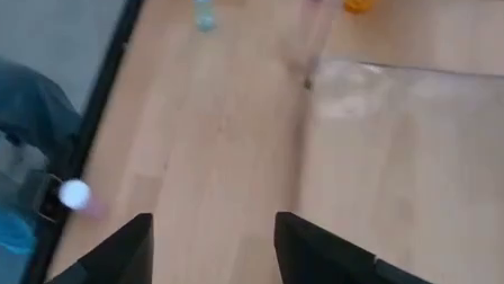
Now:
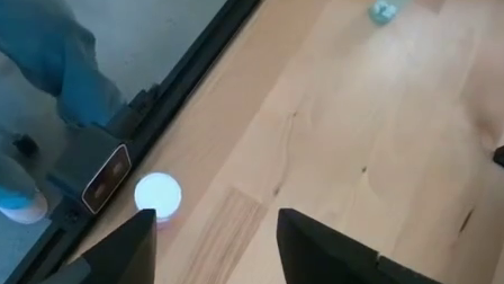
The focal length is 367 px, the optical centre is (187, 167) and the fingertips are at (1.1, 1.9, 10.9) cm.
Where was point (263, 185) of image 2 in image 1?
[156, 166]
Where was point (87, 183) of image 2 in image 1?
[38, 202]
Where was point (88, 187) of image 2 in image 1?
[41, 205]
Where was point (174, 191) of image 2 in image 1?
[85, 188]
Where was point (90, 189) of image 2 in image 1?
[43, 206]
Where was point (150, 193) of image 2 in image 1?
[72, 194]
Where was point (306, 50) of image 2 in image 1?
[163, 67]
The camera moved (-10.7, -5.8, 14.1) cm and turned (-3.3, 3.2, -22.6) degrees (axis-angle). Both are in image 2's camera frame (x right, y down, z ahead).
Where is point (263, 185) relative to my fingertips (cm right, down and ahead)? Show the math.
Same point in image 1: (156, 166)
Lens distortion: small
Without the rotation = (156, 166) rotated by (3.3, -3.2, 22.6) degrees = (143, 129)
Parallax in x = 143 - 263 = -120 px
Pixels from centre = 143 - 187 = -44 px
Depth = (focal length · move right - pixels from centre · move ahead) / parallax = (367 · (-10.7) - (-44) · 14.1) / (-120) = (-3926.9 - (-620.4)) / (-120) = -3306.5 / (-120) = 27.6 cm
Right of the camera = (x - centre x) · depth / focal length = (263 - 187) · 27.6 / 367 = 5.7 cm
Down from the camera = (y - centre y) · depth / focal length = (185 - 167) · 27.6 / 367 = 1.4 cm
From the fingertips = (right, down, depth) - fingertips = (5.7, 1.4, 27.6) - (1.1, 1.9, 10.9) = (4.6, -0.5, 16.7) cm
Would closing now pinch that exact spot? no
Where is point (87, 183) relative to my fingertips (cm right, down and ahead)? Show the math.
Same point in image 1: (38, 202)
Lens distortion: small
Without the rotation = (38, 202) rotated by (3.3, -3.2, 22.6) degrees = (16, 116)
Parallax in x = 16 - 87 = -71 px
Pixels from centre = 16 - 187 = -171 px
Depth = (focal length · move right - pixels from centre · move ahead) / parallax = (367 · (-10.7) - (-171) · 14.1) / (-71) = (-3926.9 - (-2411.1)) / (-71) = -1515.8 / (-71) = 21.3 cm
Right of the camera = (x - centre x) · depth / focal length = (87 - 187) · 21.3 / 367 = -5.8 cm
Down from the camera = (y - centre y) · depth / focal length = (183 - 167) · 21.3 / 367 = 0.9 cm
From the fingertips = (right, down, depth) - fingertips = (-5.8, 0.9, 21.3) - (1.1, 1.9, 10.9) = (-6.9, -1.0, 10.4) cm
Would closing now pinch that exact spot? no
